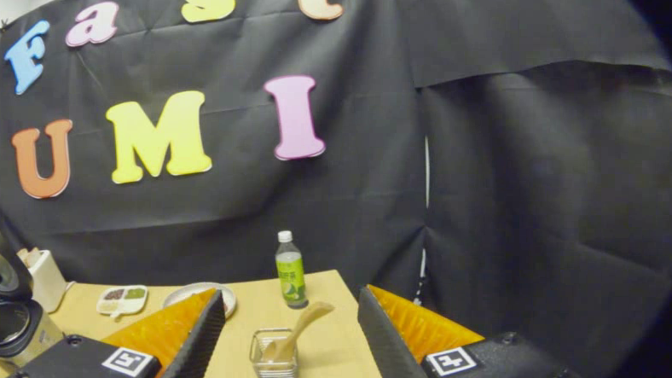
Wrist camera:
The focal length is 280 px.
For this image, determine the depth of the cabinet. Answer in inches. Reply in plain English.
I can't answer that: there isn't a cabinet in the photo.
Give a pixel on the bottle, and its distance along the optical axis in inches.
(290, 270), 23.8 inches
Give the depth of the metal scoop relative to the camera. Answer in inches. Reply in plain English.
I don't see the metal scoop anywhere in the frame.
